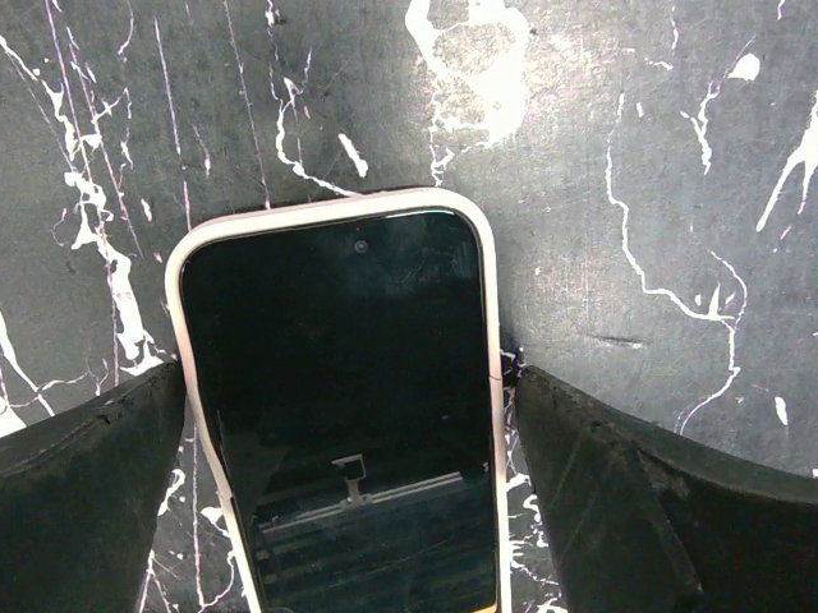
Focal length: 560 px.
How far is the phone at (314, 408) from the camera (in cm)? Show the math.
Physical size ~ 7.9 cm
Edges: (193, 415), (501, 398)
Apparent size = sqrt((501 - 193)**2 + (415 - 398)**2) = 308 px
Distance = focal length * physical size / apparent size = 560 * 7.9 / 308 = 14.4 cm
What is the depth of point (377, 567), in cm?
15.7
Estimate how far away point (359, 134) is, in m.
0.129
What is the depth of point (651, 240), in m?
0.138
